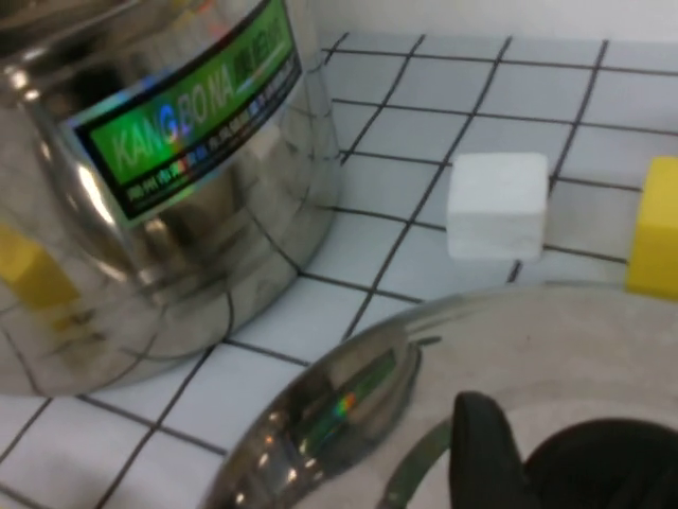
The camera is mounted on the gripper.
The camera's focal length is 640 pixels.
Kindly provide the distance between point [173, 158] and point [656, 63]. Answer in centimeters.
Answer: From point [173, 158] to point [656, 63] it is 28cm.
Kindly provide the distance between point [285, 280] and point [359, 39]. Answer in centimeters.
Answer: From point [285, 280] to point [359, 39] it is 21cm.
Kindly provide the distance between point [270, 170] and point [376, 417]. Answer in centimeters.
Answer: From point [270, 170] to point [376, 417] it is 10cm.
How far does point [359, 39] lie from the point of view of this shot? Answer in centimeters.
Answer: The distance from the camera to point [359, 39] is 41cm.
Distance of point [376, 417] from the lens? Answer in centimeters.
Answer: Point [376, 417] is at a depth of 17cm.
What is the depth value of point [173, 158]? Answer in centimeters.
Answer: The distance from the camera to point [173, 158] is 19cm.
